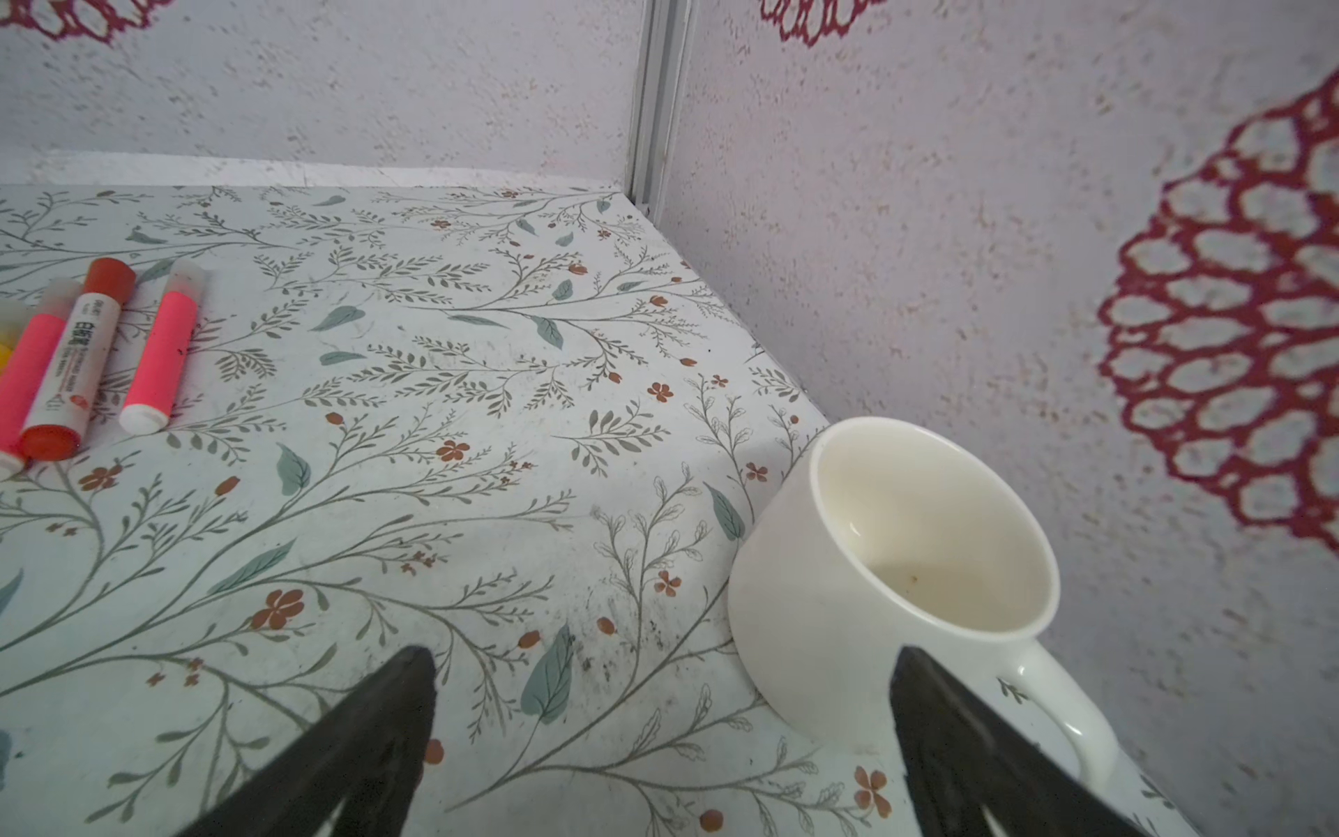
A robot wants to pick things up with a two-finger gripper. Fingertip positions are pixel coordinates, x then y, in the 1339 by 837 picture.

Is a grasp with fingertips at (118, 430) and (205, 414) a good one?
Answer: No

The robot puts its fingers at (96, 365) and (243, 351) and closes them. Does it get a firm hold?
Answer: Yes

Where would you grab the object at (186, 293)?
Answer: [[135, 344], [219, 335]]

